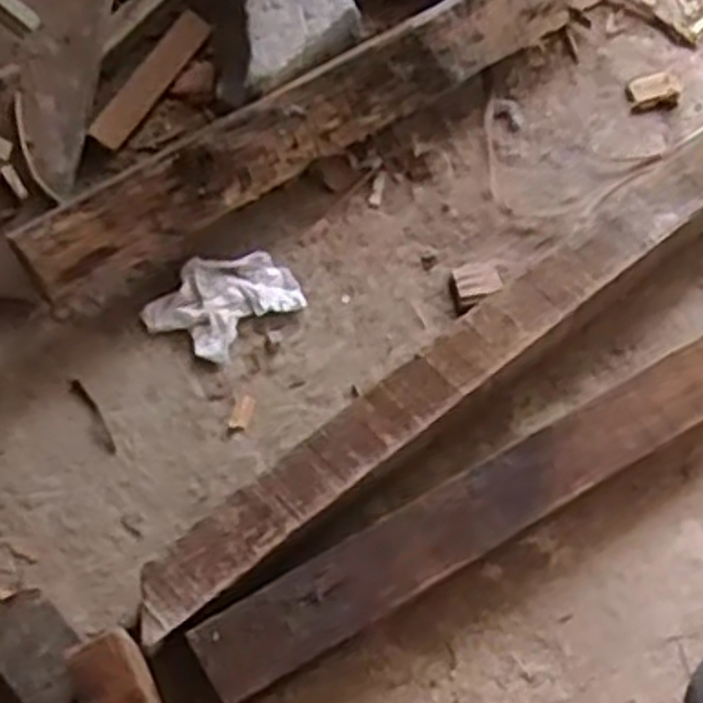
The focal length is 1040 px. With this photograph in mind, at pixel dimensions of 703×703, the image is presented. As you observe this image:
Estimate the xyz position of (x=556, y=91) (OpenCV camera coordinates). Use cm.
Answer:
(18.9, -23.9, 98.5)

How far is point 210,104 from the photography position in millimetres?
968

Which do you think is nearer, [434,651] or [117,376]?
[434,651]

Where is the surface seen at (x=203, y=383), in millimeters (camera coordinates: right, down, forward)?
(-122, 27, 856)

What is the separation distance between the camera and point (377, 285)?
35.17 inches

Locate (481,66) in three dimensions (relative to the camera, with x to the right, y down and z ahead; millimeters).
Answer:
(117, -254, 955)

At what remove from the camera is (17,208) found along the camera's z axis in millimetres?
900

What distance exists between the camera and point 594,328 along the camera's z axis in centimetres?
84.6

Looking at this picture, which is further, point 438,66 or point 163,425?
point 438,66

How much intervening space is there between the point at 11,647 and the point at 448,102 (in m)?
0.62

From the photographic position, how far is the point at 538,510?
2.470 feet

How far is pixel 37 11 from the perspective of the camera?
949mm

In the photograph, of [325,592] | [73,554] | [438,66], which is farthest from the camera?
[438,66]

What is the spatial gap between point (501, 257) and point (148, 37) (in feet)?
1.36

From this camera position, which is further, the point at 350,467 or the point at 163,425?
the point at 163,425

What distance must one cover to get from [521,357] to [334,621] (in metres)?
0.25

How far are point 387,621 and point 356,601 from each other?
0.05 m

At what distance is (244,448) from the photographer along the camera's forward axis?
81.8cm

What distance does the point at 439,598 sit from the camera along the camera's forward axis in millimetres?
753

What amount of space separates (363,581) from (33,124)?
50.4 centimetres

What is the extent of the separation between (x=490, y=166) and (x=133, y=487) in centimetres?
41.7

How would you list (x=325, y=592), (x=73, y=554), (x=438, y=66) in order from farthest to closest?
(x=438, y=66) > (x=73, y=554) > (x=325, y=592)

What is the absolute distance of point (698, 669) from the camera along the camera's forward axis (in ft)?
2.32
